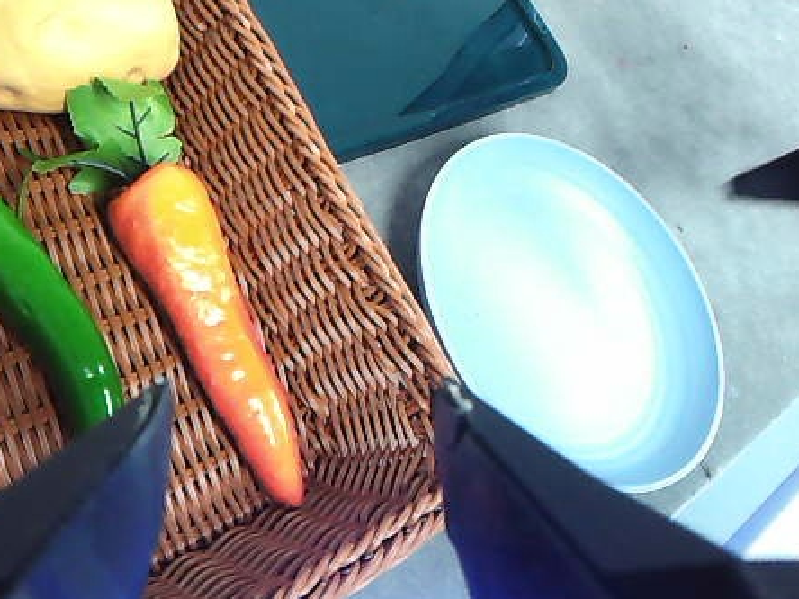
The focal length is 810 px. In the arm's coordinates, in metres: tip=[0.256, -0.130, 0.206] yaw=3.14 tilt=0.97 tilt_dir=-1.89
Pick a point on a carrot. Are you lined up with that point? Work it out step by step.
Carrot: at (204, 322)
Going straight down, the gripper lands at: (76, 587)
Offset right in the image ≈ 0.028 m
Offset up in the image ≈ 0.088 m
Image right, in the arm's axes = (cos(yaw), sin(yaw)) = (cos(3.14), sin(3.14)) = (-1.000, 0.002)
Image up, in the arm's axes = (-sin(yaw), cos(yaw)) = (-0.002, -1.000)
Move = offset right * image right + offset up * image up = 0.028 * (-1.000, 0.002) + 0.088 * (-0.002, -1.000) = (-0.028, -0.088) m
Target = tip + move = (0.256, -0.130) + (-0.028, -0.088) = (0.228, -0.218) m
Length of the move = sqrt((-0.028)^2 + (-0.088)^2) = 0.092 m
Lined up (within 0.02 m)? 0.092 >= 0.02, so no
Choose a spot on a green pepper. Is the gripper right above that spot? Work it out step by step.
Green pepper: at (6, 268)
Going straight down, the gripper lands at: (76, 587)
Offset right in the image ≈ -0.045 m
Offset up in the image ≈ 0.093 m
Image right, in the arm's axes = (cos(yaw), sin(yaw)) = (cos(3.14), sin(3.14)) = (-1.000, 0.002)
Image up, in the arm's axes = (-sin(yaw), cos(yaw)) = (-0.002, -1.000)
Move = offset right * image right + offset up * image up = -0.045 * (-1.000, 0.002) + 0.093 * (-0.002, -1.000) = (0.045, -0.093) m
Target = tip + move = (0.256, -0.130) + (0.045, -0.093) = (0.301, -0.223) m
Length of the move = sqrt(0.045^2 + (-0.093)^2) = 0.103 m
Lined up (within 0.02 m)? 0.103 >= 0.02, so no
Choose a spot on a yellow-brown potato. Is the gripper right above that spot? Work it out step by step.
Yellow-brown potato: at (60, 26)
Going straight down, the gripper lands at: (76, 587)
Offset right in the image ≈ -0.044 m
Offset up in the image ≈ 0.180 m
Image right, in the arm's axes = (cos(yaw), sin(yaw)) = (cos(3.14), sin(3.14)) = (-1.000, 0.002)
Image up, in the arm's axes = (-sin(yaw), cos(yaw)) = (-0.002, -1.000)
Move = offset right * image right + offset up * image up = -0.044 * (-1.000, 0.002) + 0.180 * (-0.002, -1.000) = (0.044, -0.180) m
Target = tip + move = (0.256, -0.130) + (0.044, -0.180) = (0.300, -0.310) m
Length of the move = sqrt(0.044^2 + (-0.180)^2) = 0.185 m
Lined up (within 0.02 m)? 0.185 >= 0.02, so no
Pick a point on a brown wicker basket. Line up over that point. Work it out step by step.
Brown wicker basket: at (328, 261)
Going straight down, the gripper lands at: (76, 587)
Offset right in the image ≈ 0.077 m
Offset up in the image ≈ 0.121 m
Image right, in the arm's axes = (cos(yaw), sin(yaw)) = (cos(3.14), sin(3.14)) = (-1.000, 0.002)
Image up, in the arm's axes = (-sin(yaw), cos(yaw)) = (-0.002, -1.000)
Move = offset right * image right + offset up * image up = 0.077 * (-1.000, 0.002) + 0.121 * (-0.002, -1.000) = (-0.077, -0.121) m
Target = tip + move = (0.256, -0.130) + (-0.077, -0.121) = (0.179, -0.251) m
Length of the move = sqrt((-0.077)^2 + (-0.121)^2) = 0.143 m
Lined up already (within 0.02 m)? 0.143 >= 0.02, so no
